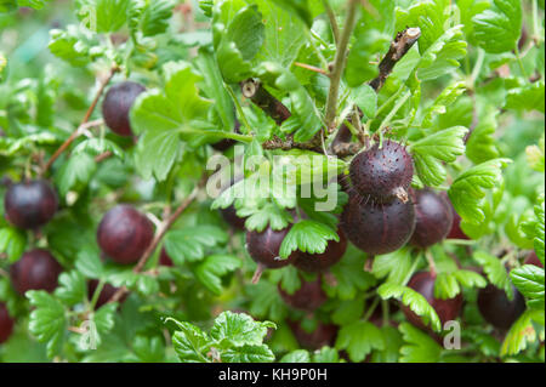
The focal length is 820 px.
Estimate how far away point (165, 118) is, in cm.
17.6
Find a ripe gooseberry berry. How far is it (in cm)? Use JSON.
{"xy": [124, 234], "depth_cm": 25.8}
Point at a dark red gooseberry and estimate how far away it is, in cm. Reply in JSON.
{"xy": [377, 225], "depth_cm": 20.6}
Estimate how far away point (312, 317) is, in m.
0.261
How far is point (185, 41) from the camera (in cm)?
25.0
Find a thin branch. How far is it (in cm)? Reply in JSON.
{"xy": [384, 74], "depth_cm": 19.9}
